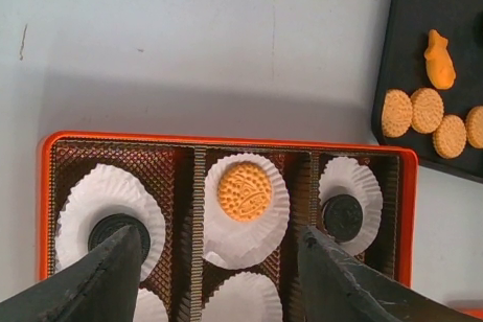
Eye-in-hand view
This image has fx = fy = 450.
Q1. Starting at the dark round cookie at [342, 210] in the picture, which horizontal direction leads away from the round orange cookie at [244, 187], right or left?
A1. Right.

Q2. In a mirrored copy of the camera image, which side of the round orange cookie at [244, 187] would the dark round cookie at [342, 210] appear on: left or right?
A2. Left.

